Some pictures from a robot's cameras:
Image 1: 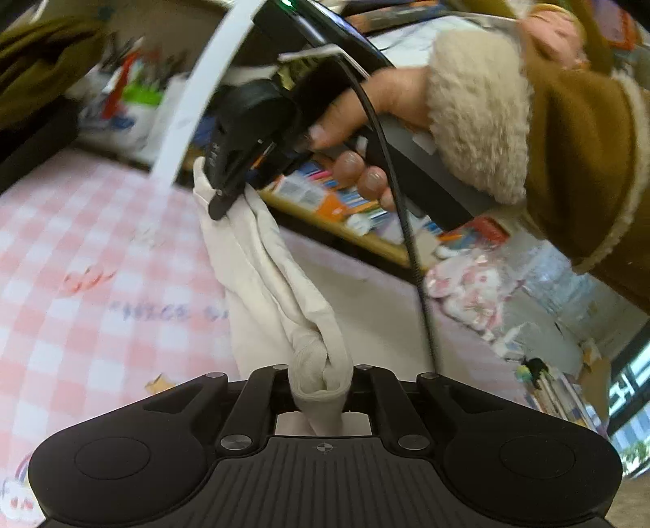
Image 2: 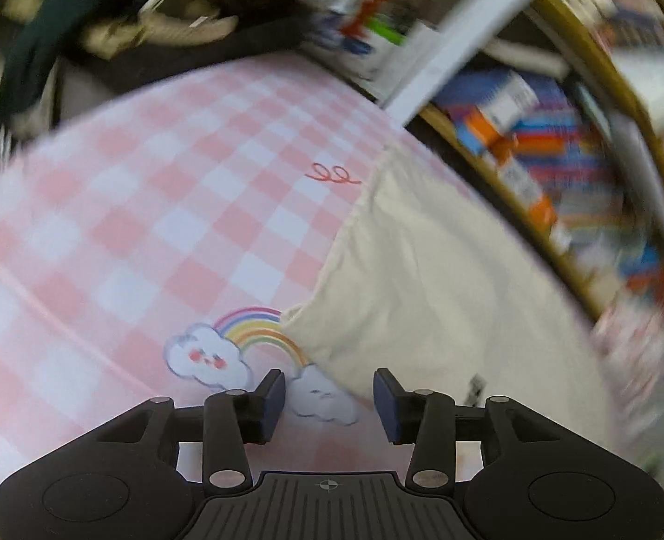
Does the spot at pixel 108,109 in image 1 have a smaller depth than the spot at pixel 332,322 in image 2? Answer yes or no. No.
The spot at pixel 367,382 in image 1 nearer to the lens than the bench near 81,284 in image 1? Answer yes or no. Yes.
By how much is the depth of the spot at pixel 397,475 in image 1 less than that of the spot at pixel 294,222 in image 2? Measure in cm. 17.9 cm.
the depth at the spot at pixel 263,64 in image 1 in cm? Roughly 37.8 cm.
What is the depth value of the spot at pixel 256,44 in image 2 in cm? Roughly 34.6 cm.
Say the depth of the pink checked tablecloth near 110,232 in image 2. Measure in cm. Roughly 15.1 cm.
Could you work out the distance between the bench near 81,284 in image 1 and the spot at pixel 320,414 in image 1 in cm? Roughly 24.6 cm.
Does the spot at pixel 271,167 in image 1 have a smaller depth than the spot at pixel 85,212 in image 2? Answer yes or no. No.
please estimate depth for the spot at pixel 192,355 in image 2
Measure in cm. Roughly 14.2 cm.
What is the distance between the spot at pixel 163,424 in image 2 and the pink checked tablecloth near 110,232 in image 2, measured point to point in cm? Roughly 11.9 cm.
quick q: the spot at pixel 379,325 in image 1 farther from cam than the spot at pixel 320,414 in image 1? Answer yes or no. Yes.
